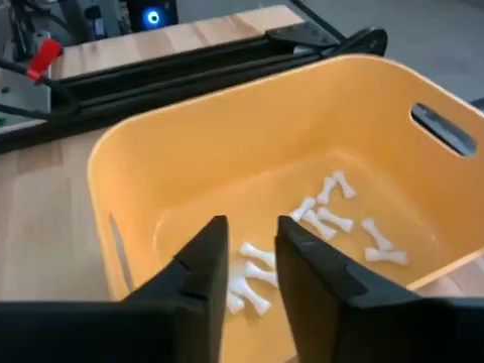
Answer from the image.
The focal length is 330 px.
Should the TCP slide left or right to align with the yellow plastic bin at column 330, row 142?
Going by the photo, right.
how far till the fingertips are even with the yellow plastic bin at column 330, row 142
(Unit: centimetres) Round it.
I'd say 16 cm.
